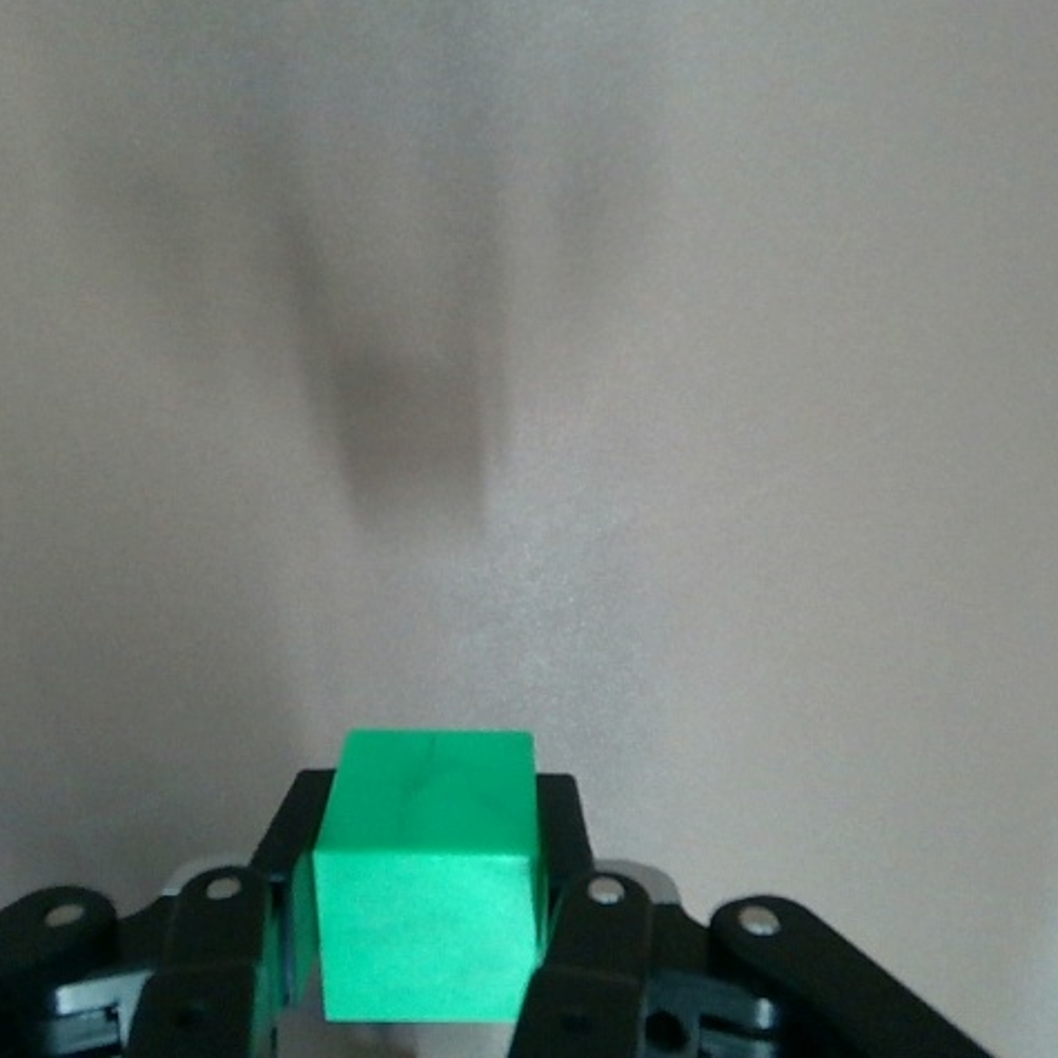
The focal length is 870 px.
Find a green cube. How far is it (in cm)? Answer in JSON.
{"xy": [433, 872], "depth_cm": 12.7}
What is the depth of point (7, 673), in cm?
26.3
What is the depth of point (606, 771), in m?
0.28
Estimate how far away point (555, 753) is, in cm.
27.3
